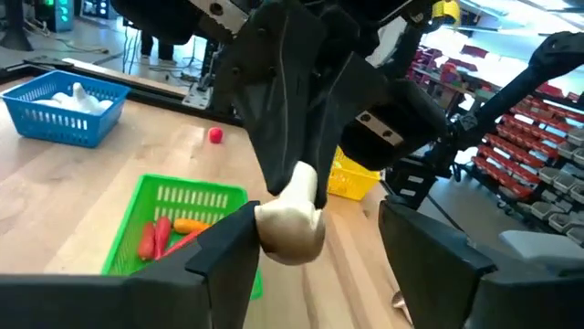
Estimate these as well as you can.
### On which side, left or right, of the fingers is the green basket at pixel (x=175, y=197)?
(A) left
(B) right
A

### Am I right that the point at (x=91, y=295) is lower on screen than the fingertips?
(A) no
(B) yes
B

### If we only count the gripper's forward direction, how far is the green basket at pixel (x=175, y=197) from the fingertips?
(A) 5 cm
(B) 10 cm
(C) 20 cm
C

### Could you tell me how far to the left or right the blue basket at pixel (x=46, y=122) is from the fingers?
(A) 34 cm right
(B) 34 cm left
B

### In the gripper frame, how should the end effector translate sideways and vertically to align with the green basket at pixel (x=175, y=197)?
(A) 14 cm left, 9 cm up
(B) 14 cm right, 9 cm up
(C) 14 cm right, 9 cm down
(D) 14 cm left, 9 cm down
D

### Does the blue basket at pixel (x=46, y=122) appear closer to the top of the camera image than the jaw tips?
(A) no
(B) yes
B

